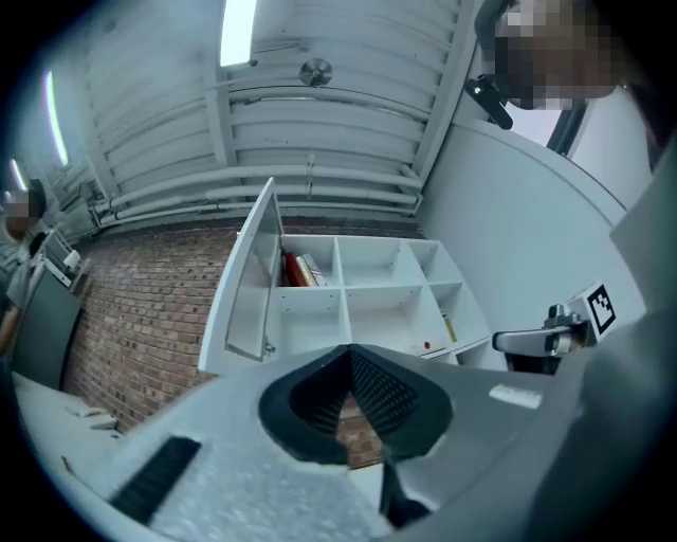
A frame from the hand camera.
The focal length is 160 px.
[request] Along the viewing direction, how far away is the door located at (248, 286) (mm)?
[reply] 356 mm.
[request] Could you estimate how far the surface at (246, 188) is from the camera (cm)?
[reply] 113.8 cm.
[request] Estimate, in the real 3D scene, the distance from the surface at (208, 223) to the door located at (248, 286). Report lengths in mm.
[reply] 1488 mm.
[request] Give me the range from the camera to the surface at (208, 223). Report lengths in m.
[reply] 1.267 m.
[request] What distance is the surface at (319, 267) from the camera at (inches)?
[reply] 38.0 in.
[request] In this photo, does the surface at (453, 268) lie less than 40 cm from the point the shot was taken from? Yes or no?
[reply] No.
